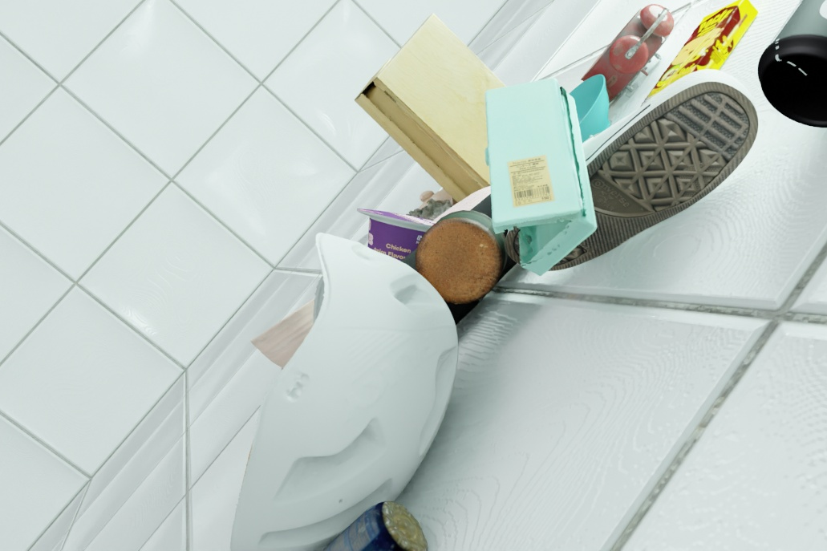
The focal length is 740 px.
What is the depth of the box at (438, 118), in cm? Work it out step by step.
Edge pixels: (376, 73), (488, 185)
Real size parallel to the image plane ≈ 22.9 cm
Size in the image = √((488 - 376)² + (185 - 73)²) = 158 px
Distance = focal length · real size / size in the image = 740 · 22.9 / 158 = 107.3 cm
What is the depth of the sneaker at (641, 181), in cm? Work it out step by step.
Edge pixels: (550, 269), (757, 129)
Real size parallel to the image plane ≈ 22.0 cm
Size in the image = √((757 - 550)² + (269 - 129)²) = 250 px
Distance = focal length · real size / size in the image = 740 · 22.0 / 250 = 65.1 cm
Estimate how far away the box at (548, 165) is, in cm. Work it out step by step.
Edge pixels: (520, 84), (550, 269)
Real size parallel to the image plane ≈ 15.4 cm
Size in the image = √((550 - 520)² + (269 - 84)²) = 187 px
Distance = focal length · real size / size in the image = 740 · 15.4 / 187 = 60.9 cm
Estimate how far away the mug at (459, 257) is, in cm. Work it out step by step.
Edge pixels: (459, 211), (459, 305)
Real size parallel to the image plane ≈ 9.1 cm
Size in the image = 305 - 211 = 94 px
Distance = focal length · real size / size in the image = 740 · 9.1 / 94 = 71.6 cm
